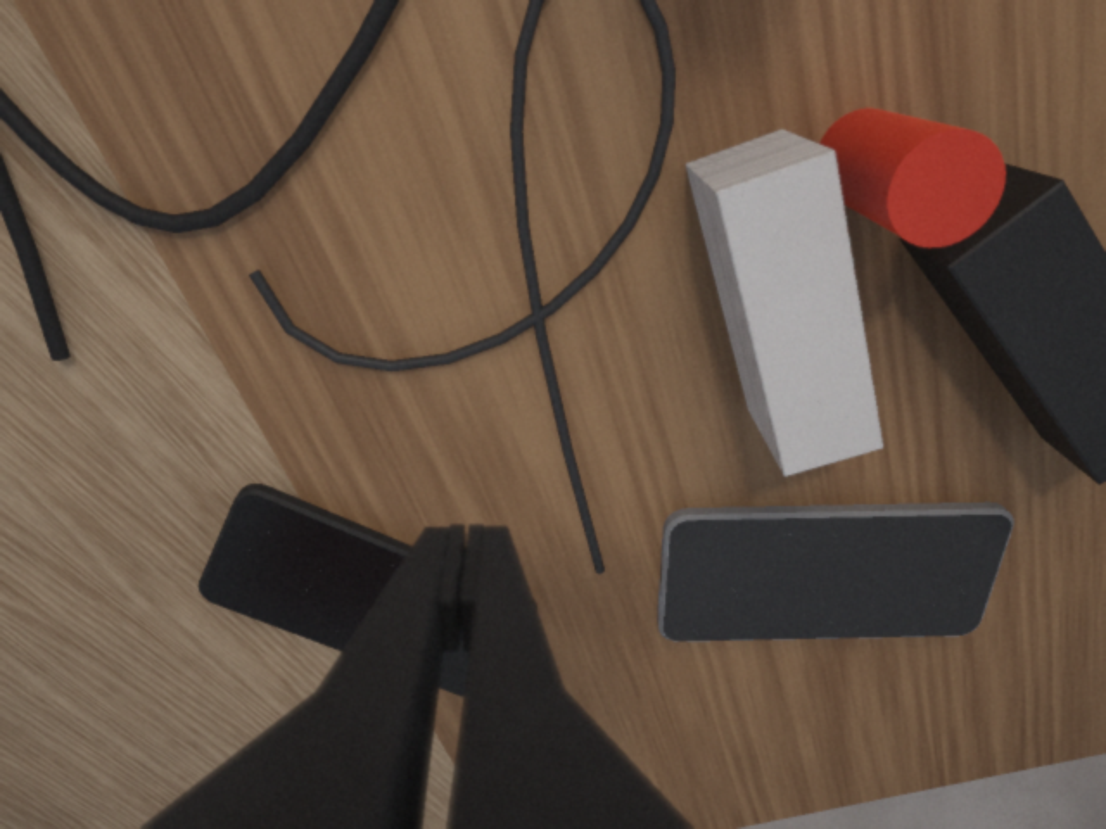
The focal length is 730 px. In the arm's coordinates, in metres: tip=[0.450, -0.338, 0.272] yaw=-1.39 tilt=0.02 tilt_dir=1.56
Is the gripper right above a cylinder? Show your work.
Cylinder: at (916, 175)
Where the gripper would land: (512, 247)
Gap right in the picture ≈ 0.113 m
Gap up in the picture ≈ 0.037 m
Picture right, in the arm's axes = (cos(yaw), sin(yaw)) = (cos(-1.39), sin(-1.39)) = (0.180, -0.984)
Picture up, in the arm's axes = (-sin(yaw), cos(yaw)) = (0.984, 0.180)
Move = gap right × picture right + gap up × picture up = 0.113 × (0.180, -0.984) + 0.037 × (0.984, 0.180) = (0.057, -0.105) m
Target = tip + move = (0.450, -0.338) + (0.057, -0.105) = (0.507, -0.443) m
Length of the move = √(0.057² + (-0.105)²) = 0.119 m
Lined up (within 0.02 m)? 0.119 ≥ 0.02, so no
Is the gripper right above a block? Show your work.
Block: at (790, 296)
Where the gripper would land: (512, 247)
Gap right in the picture ≈ 0.087 m
Gap up in the picture ≈ 0.000 m
Picture right, in the arm's axes = (cos(yaw), sin(yaw)) = (cos(-1.39), sin(-1.39)) = (0.180, -0.984)
Picture up, in the arm's axes = (-sin(yaw), cos(yaw)) = (0.984, 0.180)
Move = gap right × picture right + gap up × picture up = 0.087 × (0.180, -0.984) + 0.000 × (0.984, 0.180) = (0.016, -0.086) m
Target = tip + move = (0.450, -0.338) + (0.016, -0.086) = (0.466, -0.424) m
Length of the move = √(0.016² + (-0.086)²) = 0.087 m
Lined up (within 0.02 m)? 0.087 ≥ 0.02, so no
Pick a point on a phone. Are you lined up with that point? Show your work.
Phone: at (306, 570)
Where the gripper would land: (512, 247)
Gap right in the picture ≈ -0.094 m
Gap up in the picture ≈ -0.145 m
Picture right, in the arm's axes = (cos(yaw), sin(yaw)) = (cos(-1.39), sin(-1.39)) = (0.180, -0.984)
Picture up, in the arm's axes = (-sin(yaw), cos(yaw)) = (0.984, 0.180)
Move = gap right × picture right + gap up × picture up = -0.094 × (0.180, -0.984) + (-0.145) × (0.984, 0.180) = (-0.160, 0.066) m
Target = tip + move = (0.450, -0.338) + (-0.160, 0.066) = (0.290, -0.272) m
Length of the move = √((-0.160)² + 0.066²) = 0.173 m
Lined up (within 0.02 m)? 0.173 ≥ 0.02, so no
